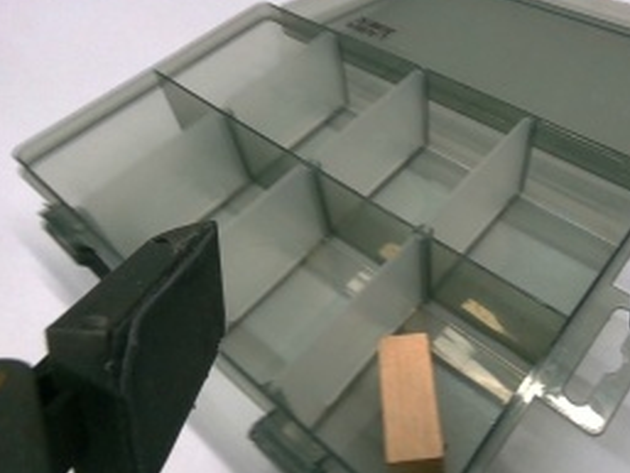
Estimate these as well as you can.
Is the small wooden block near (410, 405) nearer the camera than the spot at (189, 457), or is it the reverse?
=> small wooden block near (410, 405)
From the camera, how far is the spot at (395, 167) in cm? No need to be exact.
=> 22
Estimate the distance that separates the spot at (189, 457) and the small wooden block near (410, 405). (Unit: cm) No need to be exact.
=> 7
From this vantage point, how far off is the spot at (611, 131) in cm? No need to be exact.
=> 22
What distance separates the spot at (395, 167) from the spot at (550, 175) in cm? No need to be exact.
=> 6
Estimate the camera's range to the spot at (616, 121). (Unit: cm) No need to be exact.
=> 22
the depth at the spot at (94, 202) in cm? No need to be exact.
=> 19
